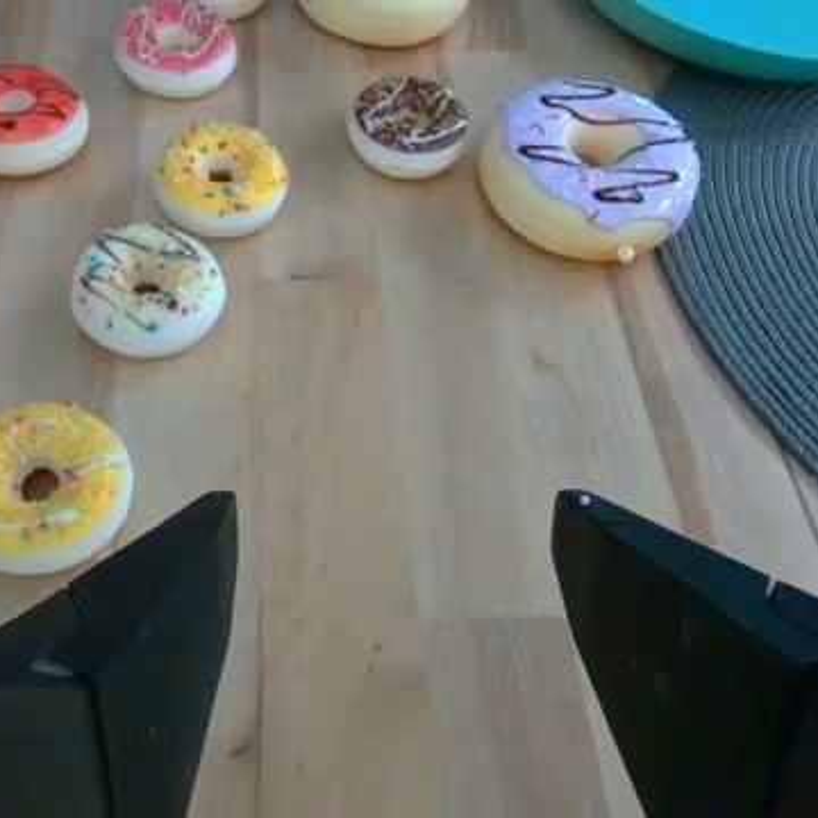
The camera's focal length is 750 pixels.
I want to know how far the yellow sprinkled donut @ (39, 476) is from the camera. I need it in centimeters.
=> 20.8 cm
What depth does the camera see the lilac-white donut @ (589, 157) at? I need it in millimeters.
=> 290 mm
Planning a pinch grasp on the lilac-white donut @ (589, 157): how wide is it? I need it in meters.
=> 0.078 m
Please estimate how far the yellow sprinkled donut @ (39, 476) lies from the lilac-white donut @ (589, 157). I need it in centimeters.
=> 23.2 cm
